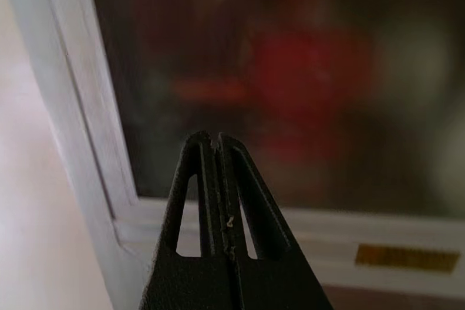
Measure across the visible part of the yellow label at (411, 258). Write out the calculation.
Actual span ≈ 9.1 cm
Opposite edges: (356, 254), (456, 263)
Apparent span = √((456 - 356)² + (263 - 254)²) = 100 px
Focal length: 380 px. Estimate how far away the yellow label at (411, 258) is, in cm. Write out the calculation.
Depth = focal length · actual span / apparent span = 380 · 9.1 / 100 = 34.6 cm
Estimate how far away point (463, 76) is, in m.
0.272
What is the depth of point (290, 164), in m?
0.342
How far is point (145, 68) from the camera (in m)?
0.308
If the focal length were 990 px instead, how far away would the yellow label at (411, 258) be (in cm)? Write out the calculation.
Depth = focal length · actual span / apparent span = 990 · 9.1 / 100 = 90.1 cm
